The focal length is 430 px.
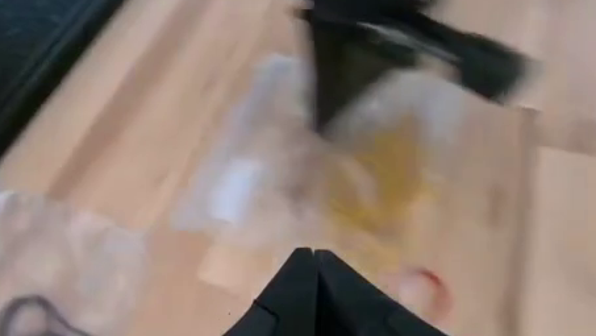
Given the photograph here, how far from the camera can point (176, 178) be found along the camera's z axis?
0.941 feet

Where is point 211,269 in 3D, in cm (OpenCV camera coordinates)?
(-5.2, 6.0, 24.8)

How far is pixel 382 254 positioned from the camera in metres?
0.247

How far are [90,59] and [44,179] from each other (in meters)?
0.124

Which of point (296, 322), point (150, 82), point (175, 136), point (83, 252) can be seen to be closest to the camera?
point (296, 322)

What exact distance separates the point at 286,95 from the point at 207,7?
135mm

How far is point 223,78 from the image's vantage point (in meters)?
0.338

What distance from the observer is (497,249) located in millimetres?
245

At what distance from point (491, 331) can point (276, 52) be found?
9.86 inches

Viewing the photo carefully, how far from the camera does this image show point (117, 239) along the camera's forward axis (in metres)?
0.262

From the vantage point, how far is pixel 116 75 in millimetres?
349

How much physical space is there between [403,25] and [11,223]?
0.903 feet

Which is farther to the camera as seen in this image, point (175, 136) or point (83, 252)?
point (175, 136)

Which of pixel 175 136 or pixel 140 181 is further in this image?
pixel 175 136

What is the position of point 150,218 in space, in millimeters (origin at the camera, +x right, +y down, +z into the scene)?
(-96, 33, 270)

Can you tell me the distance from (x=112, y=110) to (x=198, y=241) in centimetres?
14.1

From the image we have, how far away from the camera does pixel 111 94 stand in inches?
13.30

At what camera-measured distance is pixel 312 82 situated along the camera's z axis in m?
0.272

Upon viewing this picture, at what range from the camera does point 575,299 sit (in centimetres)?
22.7

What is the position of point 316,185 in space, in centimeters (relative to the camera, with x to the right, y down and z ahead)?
(1.1, 1.1, 27.7)

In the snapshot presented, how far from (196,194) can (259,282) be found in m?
0.076

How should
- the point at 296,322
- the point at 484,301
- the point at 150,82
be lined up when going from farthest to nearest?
the point at 150,82 → the point at 484,301 → the point at 296,322

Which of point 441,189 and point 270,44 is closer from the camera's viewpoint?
point 441,189
